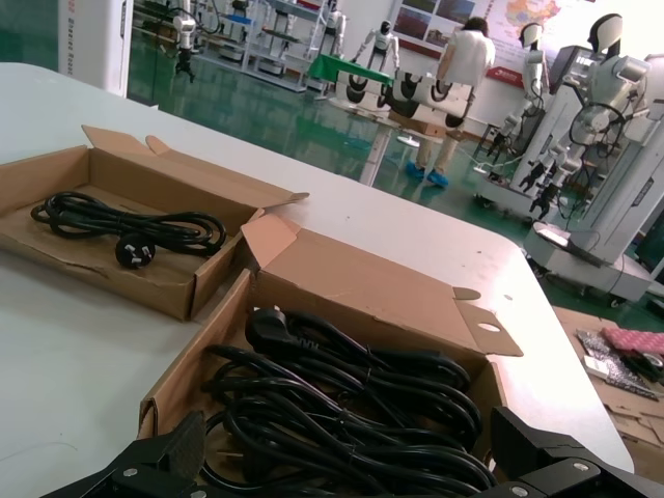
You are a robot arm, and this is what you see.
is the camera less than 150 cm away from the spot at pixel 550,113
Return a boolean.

false

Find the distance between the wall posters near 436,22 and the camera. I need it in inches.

approx. 175.1 in

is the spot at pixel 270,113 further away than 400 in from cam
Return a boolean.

false

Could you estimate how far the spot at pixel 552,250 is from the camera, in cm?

approx. 198.8 cm

